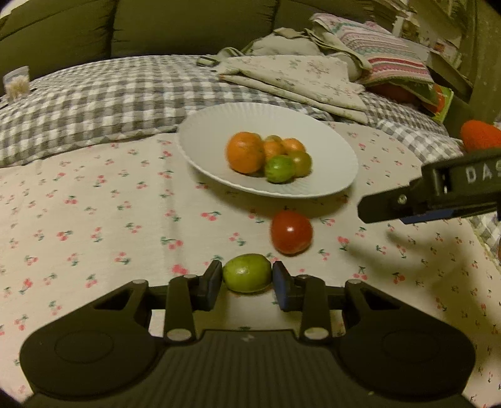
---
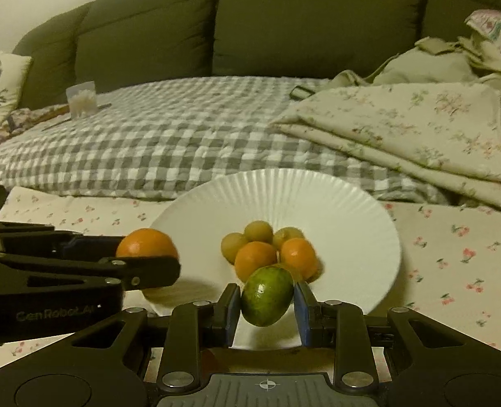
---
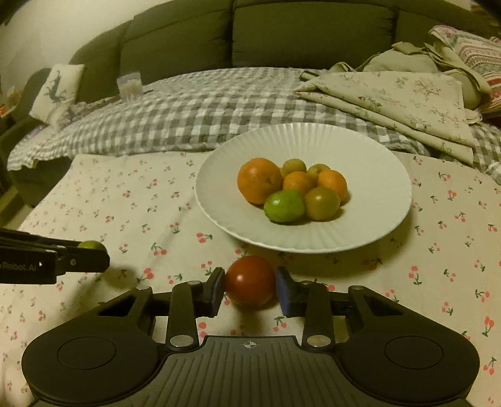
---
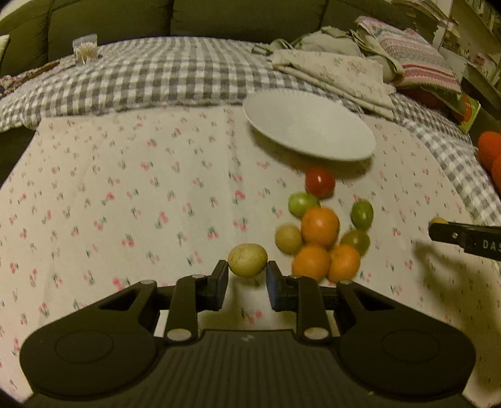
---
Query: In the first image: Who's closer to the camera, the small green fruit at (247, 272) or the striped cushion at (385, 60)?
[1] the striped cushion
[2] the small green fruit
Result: [2]
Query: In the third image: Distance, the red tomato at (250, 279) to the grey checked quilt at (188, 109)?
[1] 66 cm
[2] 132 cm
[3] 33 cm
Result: [3]
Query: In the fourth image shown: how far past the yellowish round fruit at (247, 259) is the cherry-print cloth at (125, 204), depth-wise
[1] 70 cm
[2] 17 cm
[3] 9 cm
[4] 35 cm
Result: [3]
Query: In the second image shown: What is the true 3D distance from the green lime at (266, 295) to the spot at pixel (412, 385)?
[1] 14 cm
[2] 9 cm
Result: [2]
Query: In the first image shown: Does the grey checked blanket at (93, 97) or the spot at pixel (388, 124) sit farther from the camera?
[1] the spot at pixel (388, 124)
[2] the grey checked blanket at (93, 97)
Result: [1]
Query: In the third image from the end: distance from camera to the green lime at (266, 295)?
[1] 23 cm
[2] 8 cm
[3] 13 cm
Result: [3]
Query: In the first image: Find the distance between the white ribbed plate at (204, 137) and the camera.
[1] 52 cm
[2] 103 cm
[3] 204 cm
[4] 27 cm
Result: [4]
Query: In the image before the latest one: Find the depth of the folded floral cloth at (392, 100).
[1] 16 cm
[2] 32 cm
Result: [2]
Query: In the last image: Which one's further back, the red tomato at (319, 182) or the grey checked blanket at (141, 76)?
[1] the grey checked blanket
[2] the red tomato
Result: [1]
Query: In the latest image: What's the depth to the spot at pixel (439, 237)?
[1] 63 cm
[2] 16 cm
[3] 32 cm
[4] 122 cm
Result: [2]
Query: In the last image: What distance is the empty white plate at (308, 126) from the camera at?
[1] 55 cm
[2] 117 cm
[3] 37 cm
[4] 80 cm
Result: [3]
